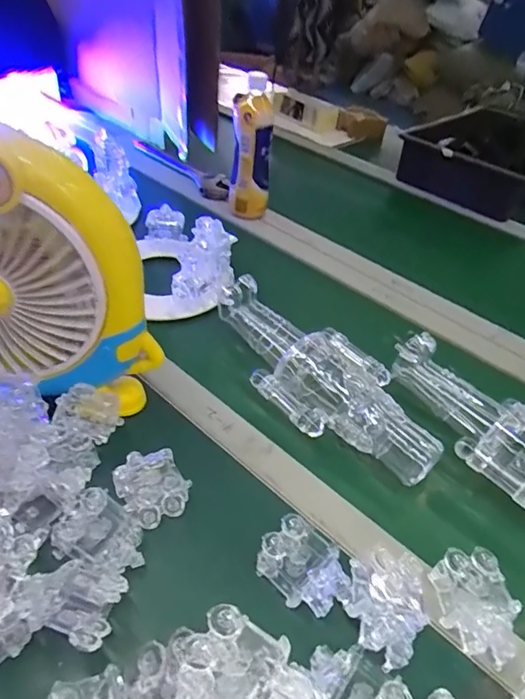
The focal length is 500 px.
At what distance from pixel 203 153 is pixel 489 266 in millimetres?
690

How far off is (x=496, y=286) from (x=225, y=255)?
807mm

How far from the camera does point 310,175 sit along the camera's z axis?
1.076 m

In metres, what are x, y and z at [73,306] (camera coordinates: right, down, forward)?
(-0.162, -0.037, 0.433)

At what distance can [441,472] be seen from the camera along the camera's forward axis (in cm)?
50.9

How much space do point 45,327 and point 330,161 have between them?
792mm

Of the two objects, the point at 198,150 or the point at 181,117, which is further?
the point at 198,150

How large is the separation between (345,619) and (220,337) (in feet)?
1.198

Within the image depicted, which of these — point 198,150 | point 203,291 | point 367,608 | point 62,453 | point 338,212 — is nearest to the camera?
point 367,608

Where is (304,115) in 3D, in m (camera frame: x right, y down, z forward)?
(0.098, -0.544, 1.168)

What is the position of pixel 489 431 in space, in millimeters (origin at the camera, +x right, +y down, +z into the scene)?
(217, 79, 482)

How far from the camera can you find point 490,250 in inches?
44.57

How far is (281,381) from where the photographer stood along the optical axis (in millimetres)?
542

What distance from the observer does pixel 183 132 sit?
33.41 inches

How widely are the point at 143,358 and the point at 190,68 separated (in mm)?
527

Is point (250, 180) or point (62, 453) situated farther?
point (250, 180)

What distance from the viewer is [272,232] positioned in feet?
2.784

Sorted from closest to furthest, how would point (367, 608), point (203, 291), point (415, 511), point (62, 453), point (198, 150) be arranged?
point (367, 608) < point (62, 453) < point (415, 511) < point (203, 291) < point (198, 150)

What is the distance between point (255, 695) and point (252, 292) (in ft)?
1.350

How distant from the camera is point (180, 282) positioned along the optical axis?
2.067ft

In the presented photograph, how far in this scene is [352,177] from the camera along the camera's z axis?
1.061m

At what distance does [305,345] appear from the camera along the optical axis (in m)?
0.541
